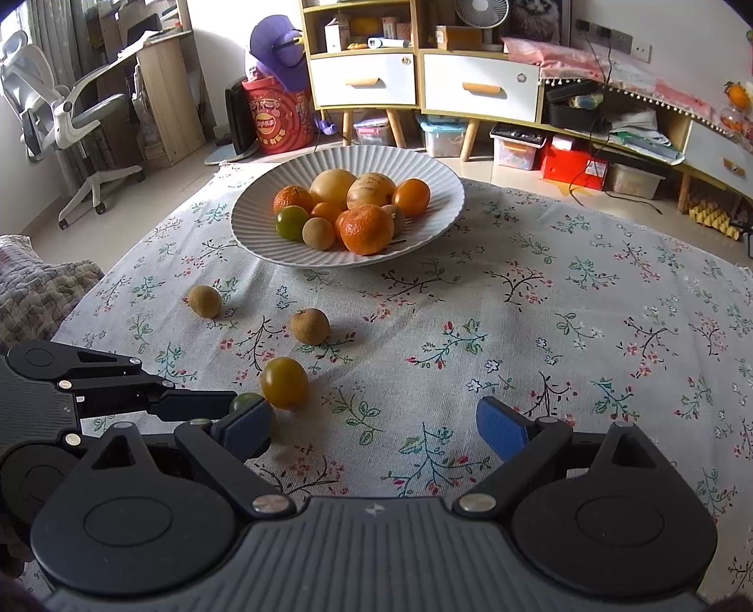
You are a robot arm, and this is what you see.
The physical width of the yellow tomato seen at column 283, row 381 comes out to 28 mm.
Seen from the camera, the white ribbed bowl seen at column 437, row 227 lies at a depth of 252 mm.
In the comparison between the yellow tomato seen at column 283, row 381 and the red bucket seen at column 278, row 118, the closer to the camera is the yellow tomato.
